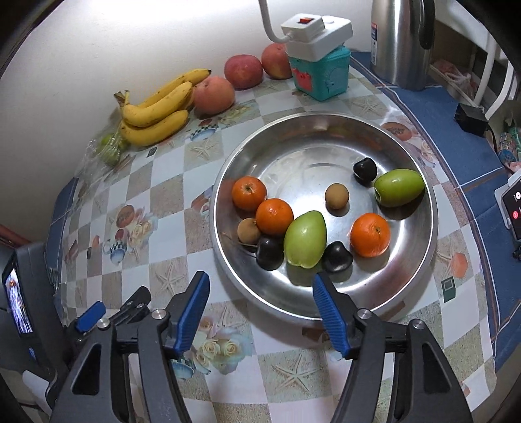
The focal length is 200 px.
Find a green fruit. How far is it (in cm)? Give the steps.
Location: (306, 234)
Opposite edges: (305, 213), (305, 268)
Apparent span = 268 - 213 = 55 px
Physical span ≈ 4.7 cm
Distance from the camera = focal length × physical span / apparent span = 200 × 4.7 / 55 = 17.1 cm
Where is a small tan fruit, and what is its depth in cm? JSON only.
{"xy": [337, 194], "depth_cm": 17.9}
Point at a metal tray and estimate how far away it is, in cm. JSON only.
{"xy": [301, 153], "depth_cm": 22.7}
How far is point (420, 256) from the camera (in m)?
0.132
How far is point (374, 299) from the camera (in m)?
0.138
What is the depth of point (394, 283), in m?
0.138
